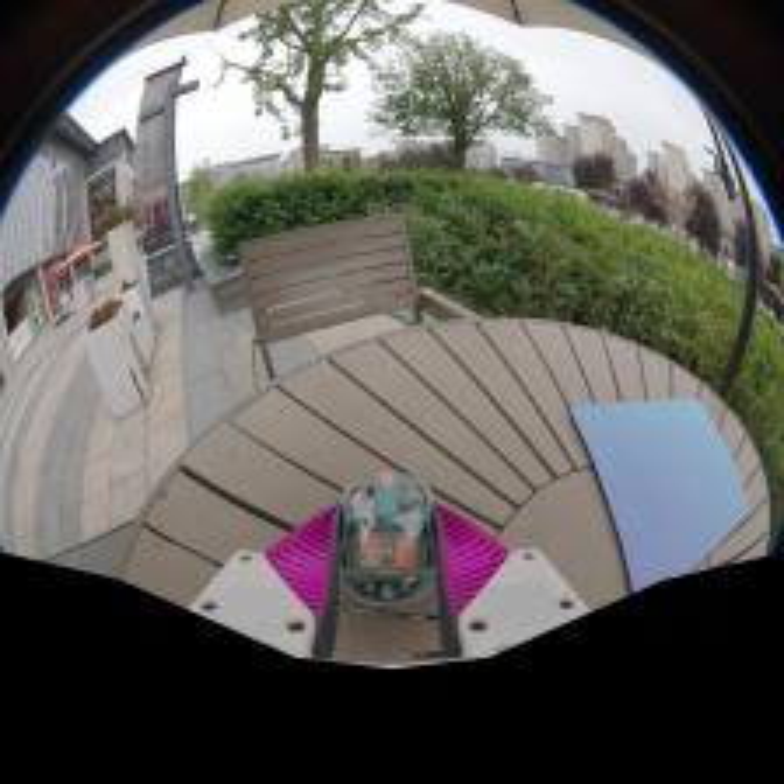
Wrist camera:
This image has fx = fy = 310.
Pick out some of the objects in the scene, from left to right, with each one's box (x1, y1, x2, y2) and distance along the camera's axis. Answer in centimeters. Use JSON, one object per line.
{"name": "tree", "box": [186, 161, 214, 224], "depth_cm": 301.9}
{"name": "green hedge", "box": [210, 172, 784, 522], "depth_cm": 192.7}
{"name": "brown slatted chair", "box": [238, 217, 420, 378], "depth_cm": 77.0}
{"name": "tree", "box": [511, 161, 542, 182], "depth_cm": 445.3}

